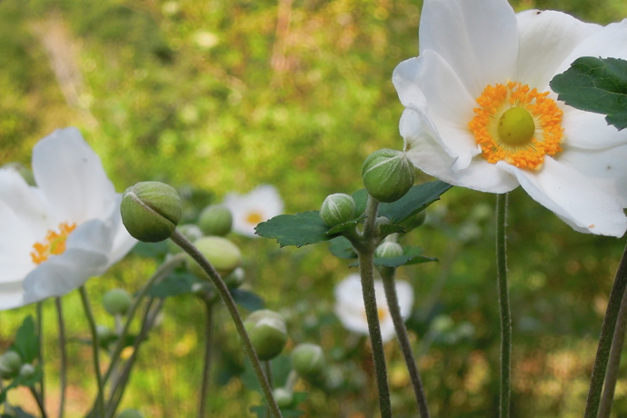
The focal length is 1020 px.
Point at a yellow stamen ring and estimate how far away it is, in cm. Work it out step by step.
Location: (517, 124)
Opposite edges: (476, 103), (559, 144)
Size in pixels = √((559 - 476)² + (144 - 103)²) = 93 px
Real size ≈ 2.3 cm
Distance from the camera = focal length · real size / size in pixels = 1020 · 2.3 / 93 = 25.2 cm
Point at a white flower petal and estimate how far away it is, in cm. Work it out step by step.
Location: (546, 44)
Opposite edges: (517, 80), (570, 15)
Size in pixels = √((570 - 517)² + (80 - 15)²) = 84 px
Real size ≈ 2.1 cm
Distance from the camera = focal length · real size / size in pixels = 1020 · 2.1 / 84 = 25.5 cm
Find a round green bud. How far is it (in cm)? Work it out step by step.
Location: (150, 210)
Opposite edges: (120, 211), (181, 210)
Size in pixels = √((181 - 120)² + (211 - 210)²) = 61 px
Real size ≈ 1.4 cm
Distance from the camera = focal length · real size / size in pixels = 1020 · 1.4 / 61 = 23.4 cm
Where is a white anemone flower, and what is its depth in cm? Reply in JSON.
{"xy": [35, 228], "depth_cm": 35.1}
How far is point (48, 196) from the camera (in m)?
0.343
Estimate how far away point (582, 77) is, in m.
0.217
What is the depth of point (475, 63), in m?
0.250
